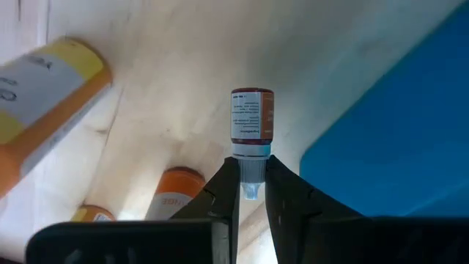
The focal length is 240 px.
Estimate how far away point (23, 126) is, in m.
0.080
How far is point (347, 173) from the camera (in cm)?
11.3
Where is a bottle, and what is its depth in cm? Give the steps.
Location: (251, 99)
Endpoints: (252, 88), (252, 199)
Apparent span = 199 − 88 = 111 px
True span ≈ 4.7 cm
Depth = focal length × true span / apparent span = 240 × 4.7 / 111 = 10.2 cm
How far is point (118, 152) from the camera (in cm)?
16.5
